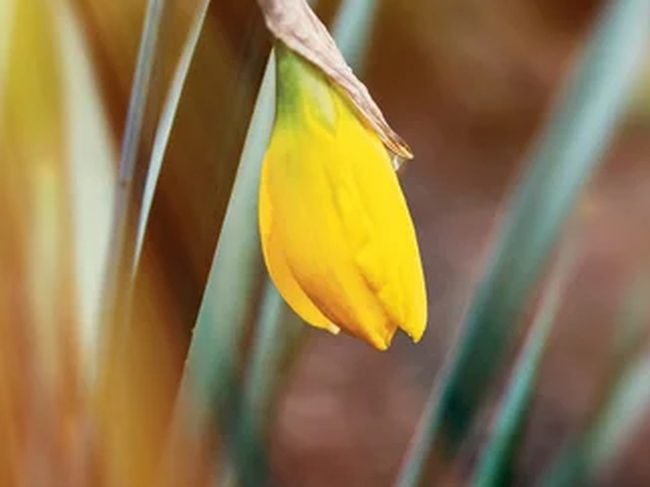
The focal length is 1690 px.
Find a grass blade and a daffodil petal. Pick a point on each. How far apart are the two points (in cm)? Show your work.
Grass blade: at (550, 202), depth ≈ 31.0 cm
Daffodil petal: at (282, 264), depth ≈ 24.4 cm
Offset across the image ≈ 4.6 cm
Depth offset = 31.0 − 24.4 = 6.6 cm
Total distance = √(offset across the image² + depth offset²) = √(4.6² + 6.6²) = 8.0 cm
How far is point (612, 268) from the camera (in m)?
0.327
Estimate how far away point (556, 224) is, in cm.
31.3
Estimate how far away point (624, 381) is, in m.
0.334
